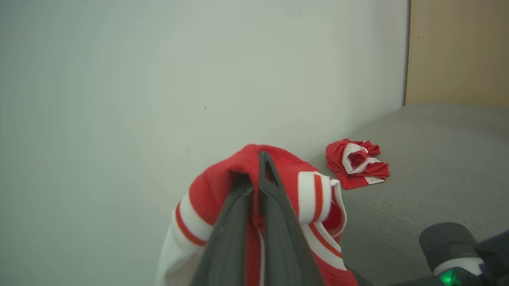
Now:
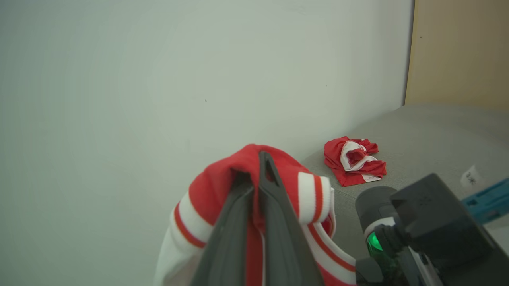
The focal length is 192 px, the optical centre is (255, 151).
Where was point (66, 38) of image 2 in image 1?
[64, 49]
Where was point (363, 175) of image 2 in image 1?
[366, 178]
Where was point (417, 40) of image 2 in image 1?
[415, 41]
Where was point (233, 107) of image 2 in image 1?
[232, 112]
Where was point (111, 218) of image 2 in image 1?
[112, 228]
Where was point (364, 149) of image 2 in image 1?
[366, 151]
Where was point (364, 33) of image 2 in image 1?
[361, 35]
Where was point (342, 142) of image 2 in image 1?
[343, 144]
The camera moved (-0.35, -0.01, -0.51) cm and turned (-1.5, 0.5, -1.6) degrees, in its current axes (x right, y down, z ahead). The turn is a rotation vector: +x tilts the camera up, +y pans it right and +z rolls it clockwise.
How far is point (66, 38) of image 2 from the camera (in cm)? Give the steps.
Match in image 1: (64, 49)
Lens distortion: too large to triangulate
Estimated depth ≈ 36.6 cm
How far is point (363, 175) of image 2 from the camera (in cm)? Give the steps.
Match in image 1: (366, 178)
Lens distortion: small
Corrected for the turn = (366, 178) rotated by (1.5, -0.5, 1.6) degrees = (363, 176)
Disparity in y = 176 - 175 = 1 px, too small to triangulate
Estimated depth ≈ 53.0 cm
